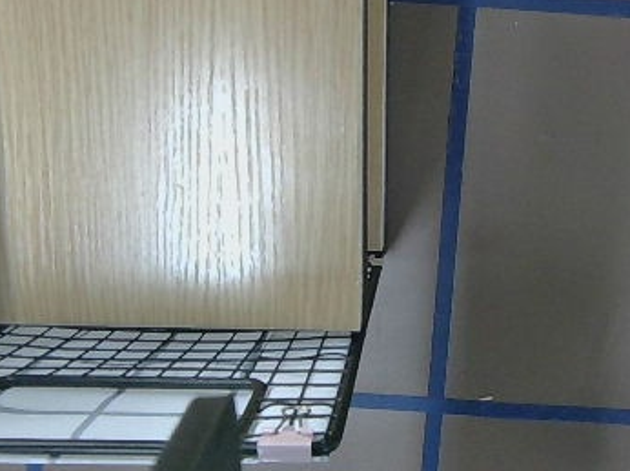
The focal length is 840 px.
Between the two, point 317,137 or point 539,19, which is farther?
point 539,19

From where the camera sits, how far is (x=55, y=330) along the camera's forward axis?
1.510 feet

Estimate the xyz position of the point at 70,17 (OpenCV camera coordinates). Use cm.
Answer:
(-11.3, -10.2, 40.8)

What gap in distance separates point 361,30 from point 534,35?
11.4cm

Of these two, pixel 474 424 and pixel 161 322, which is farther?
pixel 474 424

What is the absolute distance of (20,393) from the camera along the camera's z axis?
38.7cm

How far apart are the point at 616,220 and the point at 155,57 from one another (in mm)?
263

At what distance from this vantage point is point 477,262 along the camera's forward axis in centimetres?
47.7

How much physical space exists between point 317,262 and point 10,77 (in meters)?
0.169

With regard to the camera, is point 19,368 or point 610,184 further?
point 610,184

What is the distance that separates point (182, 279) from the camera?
0.423 m

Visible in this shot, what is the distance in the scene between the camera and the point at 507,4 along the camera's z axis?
1.491 feet

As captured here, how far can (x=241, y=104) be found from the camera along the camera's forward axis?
1.333ft

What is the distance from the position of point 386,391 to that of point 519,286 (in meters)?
0.099

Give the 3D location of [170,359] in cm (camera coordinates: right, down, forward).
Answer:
(-6.8, 5.8, 41.3)

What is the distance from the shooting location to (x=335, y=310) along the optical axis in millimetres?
424

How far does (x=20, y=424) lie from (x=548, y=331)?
0.918 ft

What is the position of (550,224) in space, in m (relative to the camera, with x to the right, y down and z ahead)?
(0.134, -0.006, 0.470)

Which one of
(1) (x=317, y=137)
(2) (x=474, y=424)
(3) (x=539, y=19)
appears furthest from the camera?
(2) (x=474, y=424)

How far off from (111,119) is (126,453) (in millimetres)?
160

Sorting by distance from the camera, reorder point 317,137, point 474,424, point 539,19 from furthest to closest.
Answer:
1. point 474,424
2. point 539,19
3. point 317,137

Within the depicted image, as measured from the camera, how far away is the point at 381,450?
0.501m

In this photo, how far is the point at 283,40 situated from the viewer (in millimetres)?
401
